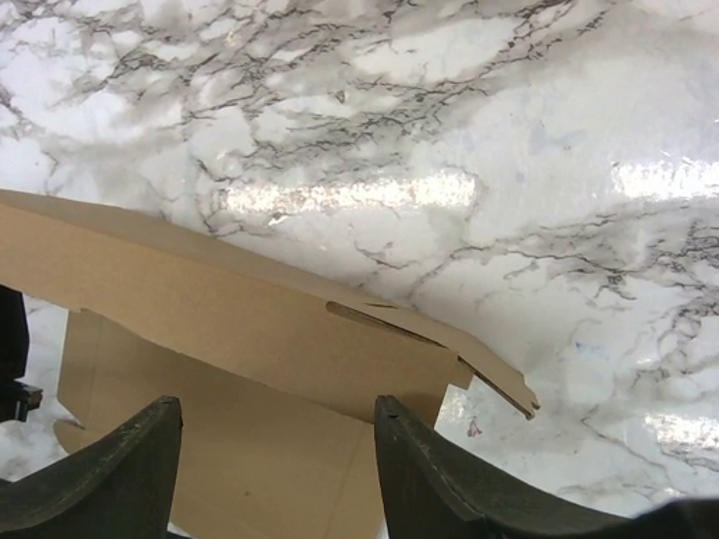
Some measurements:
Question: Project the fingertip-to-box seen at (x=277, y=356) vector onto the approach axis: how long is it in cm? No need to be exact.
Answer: Looking down the gripper's axis, the fingertips are behind the box by 2 centimetres.

